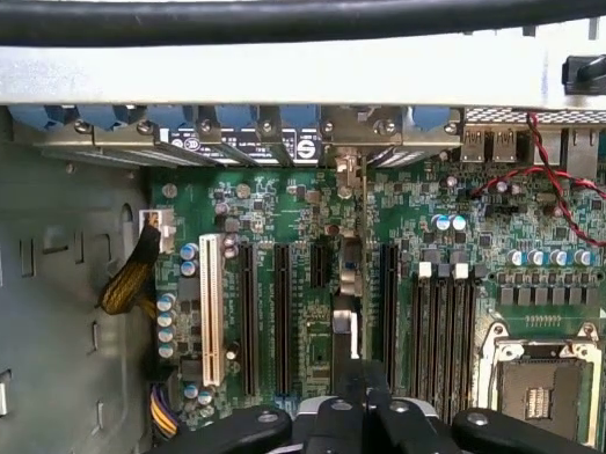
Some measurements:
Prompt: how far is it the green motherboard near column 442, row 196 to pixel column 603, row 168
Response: ~9.7 centimetres

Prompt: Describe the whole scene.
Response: A green circuit board full of slots, capacitors and connectors sits inside an open metal computer case, with bare grey metal on the left. A card seen edge-on stands upright near the middle, bundles of wires are on the left, and red and black wires hang at the upper right. A black gripper reaches in from the bottom, and a thick black cable runs across the top.

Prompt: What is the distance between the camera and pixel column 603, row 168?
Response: ~25.9 centimetres

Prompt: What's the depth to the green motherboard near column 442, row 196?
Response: ~26.2 centimetres

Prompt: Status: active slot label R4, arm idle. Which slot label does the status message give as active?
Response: R4

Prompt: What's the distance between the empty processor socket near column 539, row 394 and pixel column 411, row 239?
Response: ~12.5 centimetres

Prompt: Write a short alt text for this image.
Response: A black gripper over a green motherboard inside an open computer case.

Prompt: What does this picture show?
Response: It shows the inside of an open computer case with a green motherboard, seen from above with a dark gripper at the bottom edge.

